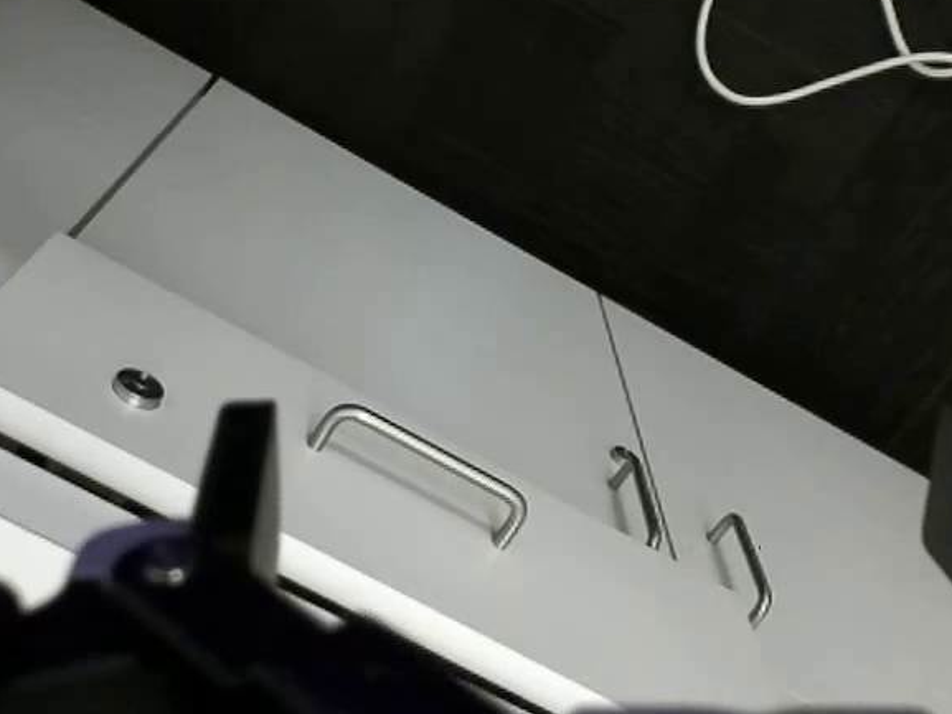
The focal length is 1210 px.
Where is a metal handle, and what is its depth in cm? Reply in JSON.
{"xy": [339, 414], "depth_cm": 57.9}
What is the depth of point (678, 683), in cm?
58.3
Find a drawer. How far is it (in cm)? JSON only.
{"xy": [251, 220], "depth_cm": 91.5}
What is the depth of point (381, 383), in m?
0.781
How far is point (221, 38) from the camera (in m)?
1.269
